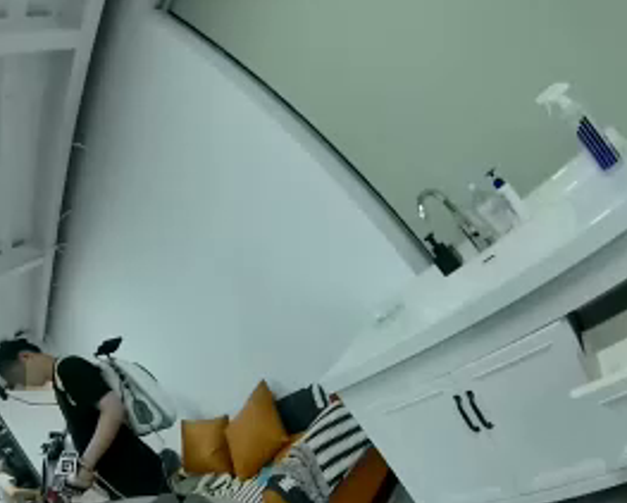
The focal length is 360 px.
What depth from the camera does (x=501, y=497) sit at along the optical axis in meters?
0.91

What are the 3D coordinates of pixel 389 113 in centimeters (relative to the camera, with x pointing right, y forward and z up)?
(30.0, 142.0, 51.9)

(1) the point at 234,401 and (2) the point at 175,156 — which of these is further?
(1) the point at 234,401

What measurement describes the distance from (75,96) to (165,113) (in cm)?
65.2

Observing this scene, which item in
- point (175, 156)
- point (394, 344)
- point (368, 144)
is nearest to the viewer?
point (394, 344)

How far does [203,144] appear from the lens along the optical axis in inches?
64.25

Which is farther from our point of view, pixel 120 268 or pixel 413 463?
pixel 120 268

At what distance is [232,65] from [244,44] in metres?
0.11

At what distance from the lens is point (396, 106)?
139.9 centimetres

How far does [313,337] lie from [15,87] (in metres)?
2.10

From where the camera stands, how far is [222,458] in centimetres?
197.5

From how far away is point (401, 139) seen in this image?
143.0 cm

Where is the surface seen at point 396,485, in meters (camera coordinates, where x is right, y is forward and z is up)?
(0.472, 1.595, -1.095)

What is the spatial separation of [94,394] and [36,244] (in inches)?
82.37

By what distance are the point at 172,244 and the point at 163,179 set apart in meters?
0.37

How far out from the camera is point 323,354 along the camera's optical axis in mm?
1675

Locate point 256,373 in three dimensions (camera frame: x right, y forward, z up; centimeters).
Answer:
(-29.8, 194.0, -67.8)

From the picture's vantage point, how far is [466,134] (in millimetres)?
1327

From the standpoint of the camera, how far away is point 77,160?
83.80 inches

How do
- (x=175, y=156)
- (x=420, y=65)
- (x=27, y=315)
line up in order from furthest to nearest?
(x=27, y=315)
(x=175, y=156)
(x=420, y=65)

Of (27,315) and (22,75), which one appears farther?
(27,315)

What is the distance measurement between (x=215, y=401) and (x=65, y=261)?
186.3cm

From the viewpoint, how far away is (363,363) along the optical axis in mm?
979
